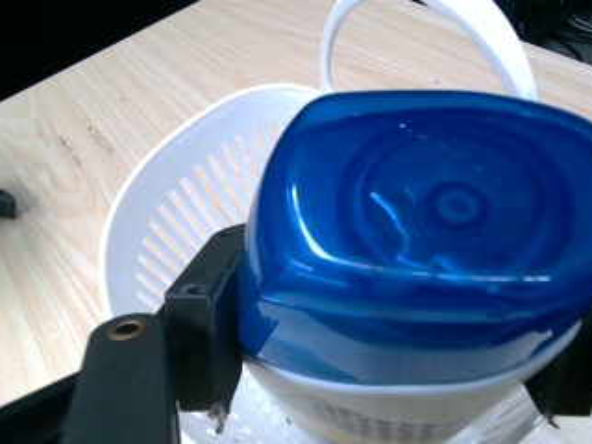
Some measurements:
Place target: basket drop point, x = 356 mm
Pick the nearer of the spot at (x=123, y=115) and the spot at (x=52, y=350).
spot at (x=52, y=350)
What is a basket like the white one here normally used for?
It is normally used for holding or carrying things.
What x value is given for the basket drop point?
The x value given for the basket drop point is 356 mm.
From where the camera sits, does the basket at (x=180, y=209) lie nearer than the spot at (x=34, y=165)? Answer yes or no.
Yes
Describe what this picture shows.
A black gripper and a white container with a shiny blue top are seen from above, over a white slotted basket on a light wooden surface.
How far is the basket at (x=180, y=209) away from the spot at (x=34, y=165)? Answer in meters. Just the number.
0.242
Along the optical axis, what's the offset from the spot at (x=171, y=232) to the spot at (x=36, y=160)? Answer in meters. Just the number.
0.179
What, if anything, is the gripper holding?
It is holding a white container with a blue top.
